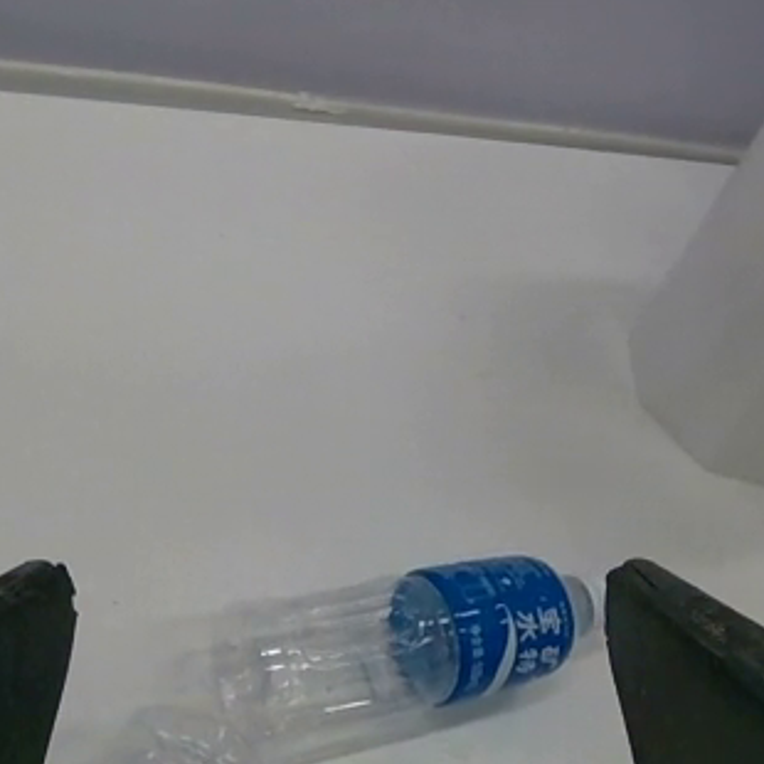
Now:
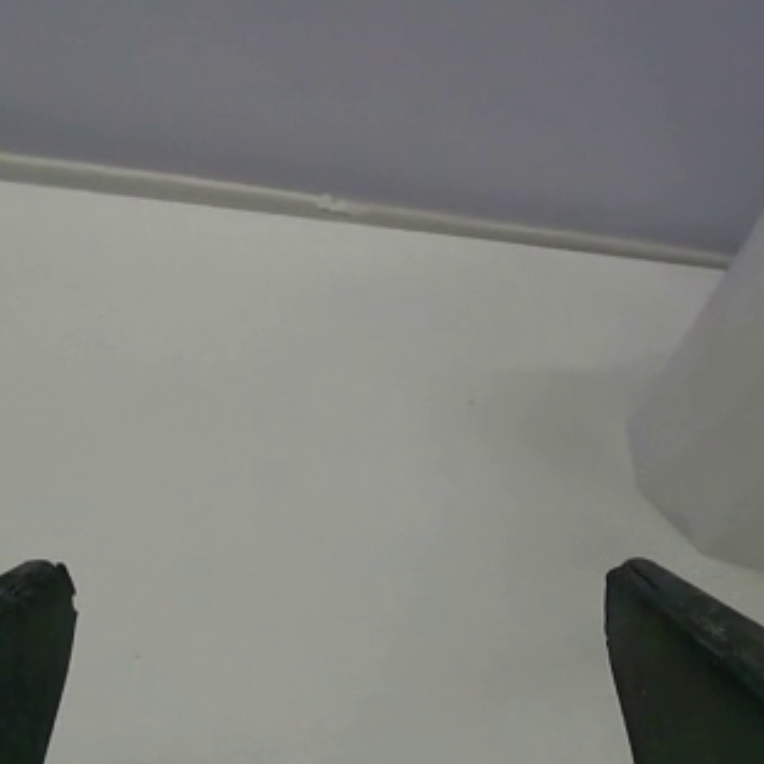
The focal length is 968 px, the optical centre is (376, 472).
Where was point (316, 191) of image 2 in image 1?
[293, 89]
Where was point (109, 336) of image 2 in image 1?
[72, 257]
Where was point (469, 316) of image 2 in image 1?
[459, 223]
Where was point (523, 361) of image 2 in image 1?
[518, 270]
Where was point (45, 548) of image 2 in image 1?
[10, 491]
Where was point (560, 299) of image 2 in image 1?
[556, 201]
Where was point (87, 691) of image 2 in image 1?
hidden
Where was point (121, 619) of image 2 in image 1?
[95, 564]
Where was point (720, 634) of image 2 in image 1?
on the gripper
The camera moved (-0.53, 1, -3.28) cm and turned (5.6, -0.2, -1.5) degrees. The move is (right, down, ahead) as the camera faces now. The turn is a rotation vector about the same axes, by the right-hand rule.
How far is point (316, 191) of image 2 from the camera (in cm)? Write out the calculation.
Same point in image 1: (293, 89)
Lens distortion: small
Corrected for the turn = (293, 89) rotated by (-5.6, 0.2, 1.5) degrees = (308, 193)
Parallax in x = 308 - 316 = -8 px, too small to triangulate
Depth by eye ≈ 78.4 cm
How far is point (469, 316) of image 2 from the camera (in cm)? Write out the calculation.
Same point in image 1: (459, 223)
Lens distortion: small
Corrected for the turn = (459, 223) rotated by (-5.6, 0.2, 1.5) degrees = (466, 324)
Parallax in y = 324 - 316 = 8 px, too small to triangulate
Depth by eye ≈ 73.6 cm
